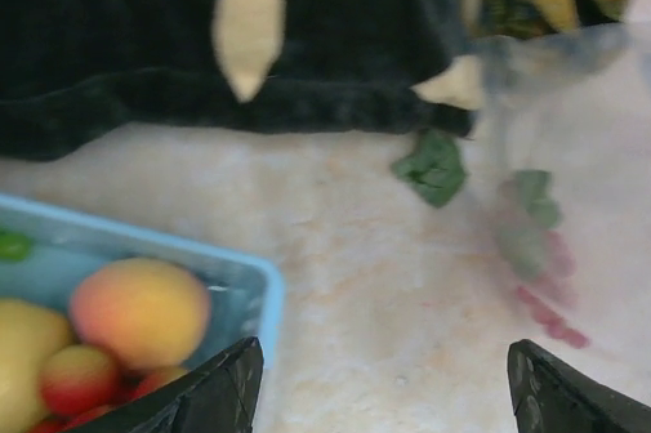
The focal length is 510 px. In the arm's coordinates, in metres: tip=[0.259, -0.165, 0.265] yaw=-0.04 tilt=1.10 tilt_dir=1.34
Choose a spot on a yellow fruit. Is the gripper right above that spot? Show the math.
Yellow fruit: at (10, 335)
Where the gripper would land: (277, 373)
Gap right in the picture: about -0.152 m
Gap up in the picture: about 0.017 m
Picture right, in the arm's axes = (cos(yaw), sin(yaw)) = (cos(-0.04), sin(-0.04)) = (0.999, -0.040)
Picture up, in the arm's axes = (-sin(yaw), cos(yaw)) = (0.040, 0.999)
Move = gap right * picture right + gap up * picture up = -0.152 * (0.999, -0.040) + 0.017 * (0.040, 0.999) = (-0.151, 0.023) m
Target = tip + move = (0.259, -0.165) + (-0.151, 0.023) = (0.108, -0.142) m
Distance to move = sqrt((-0.151)^2 + 0.023^2) = 0.153 m
Lined up (within 0.02 m)? 0.153 >= 0.02, so no
